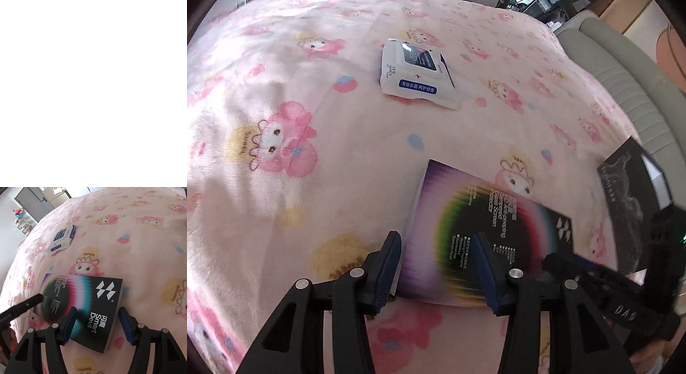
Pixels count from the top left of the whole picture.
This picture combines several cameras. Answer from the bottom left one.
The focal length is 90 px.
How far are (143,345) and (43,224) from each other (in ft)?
3.55

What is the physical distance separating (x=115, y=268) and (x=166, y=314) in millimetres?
107

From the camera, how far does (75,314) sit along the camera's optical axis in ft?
0.34

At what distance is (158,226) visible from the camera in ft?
0.45

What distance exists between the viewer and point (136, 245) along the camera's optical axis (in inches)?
5.68

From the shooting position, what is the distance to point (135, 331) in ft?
0.21

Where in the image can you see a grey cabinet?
[33,203]

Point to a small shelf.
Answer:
(22, 224)

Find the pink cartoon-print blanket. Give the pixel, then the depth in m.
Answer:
(149, 259), 0.122 m

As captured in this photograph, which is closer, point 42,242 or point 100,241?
point 100,241

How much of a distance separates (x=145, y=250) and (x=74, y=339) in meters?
0.18

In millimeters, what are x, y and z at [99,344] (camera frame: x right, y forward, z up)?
(6, 85, -75)

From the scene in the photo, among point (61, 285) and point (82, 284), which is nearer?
point (82, 284)

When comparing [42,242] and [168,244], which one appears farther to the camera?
[42,242]

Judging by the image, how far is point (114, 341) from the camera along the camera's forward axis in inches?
3.71

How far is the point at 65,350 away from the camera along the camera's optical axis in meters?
0.11

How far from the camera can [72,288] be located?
139 mm

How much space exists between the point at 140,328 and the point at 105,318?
44mm

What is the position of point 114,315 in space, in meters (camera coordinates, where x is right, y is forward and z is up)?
(0.024, 0.093, -0.040)

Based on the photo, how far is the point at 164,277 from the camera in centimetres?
9.9
